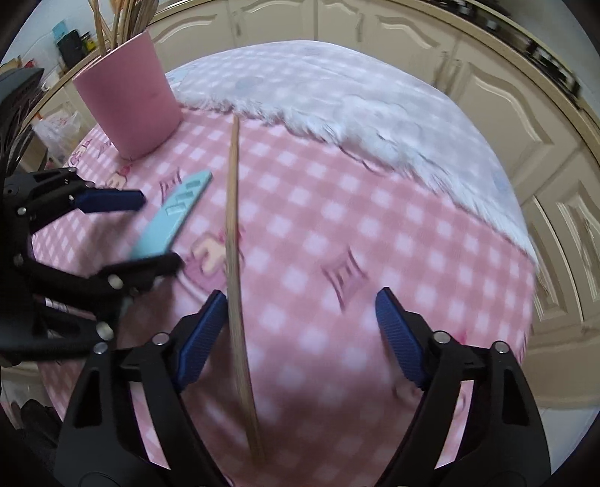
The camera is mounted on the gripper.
Can you tell how far the pink cup at <131, 97> is from the camera (centimetres)? 12.7 cm
Is point <468, 390> more than 5 cm from where the picture was taken? Yes
How much distance separates the camera from the single wooden chopstick at <234, 244> (centimetres)? 13.4 cm
